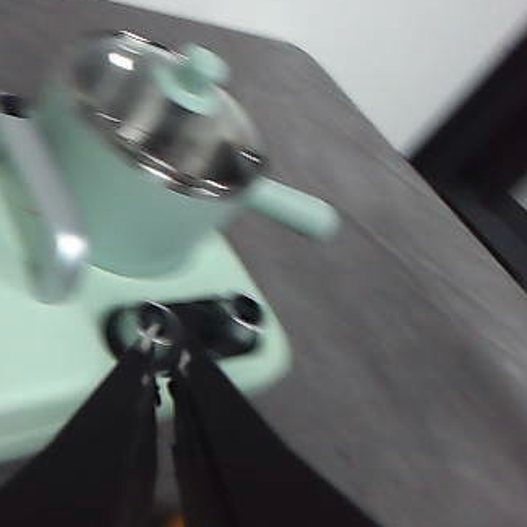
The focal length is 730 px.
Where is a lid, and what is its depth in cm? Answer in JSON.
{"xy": [158, 101], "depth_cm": 47.0}
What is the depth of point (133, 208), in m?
0.45
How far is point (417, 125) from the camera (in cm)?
168.0
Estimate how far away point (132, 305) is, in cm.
45.4
